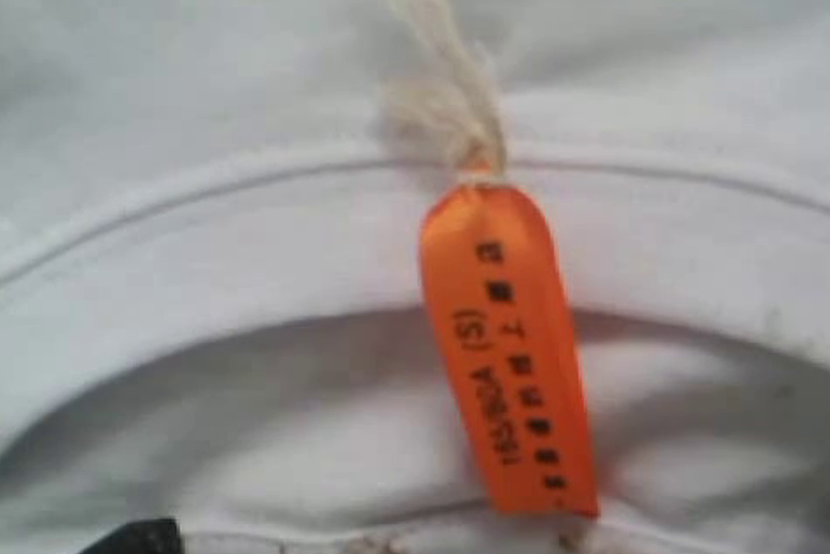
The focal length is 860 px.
To get to the white T-shirt located at x=799, y=173, what vertical direction in the photo does the orange neck tag need to move in? Up.
Pretend the robot grabs the orange neck tag and brings it to the white T-shirt located at x=799, y=173. Does the gripper carry it left or right in the frame? Right.
Is the orange neck tag narrow enough for the jaws at an opening of 2.8 centimeters? Yes.
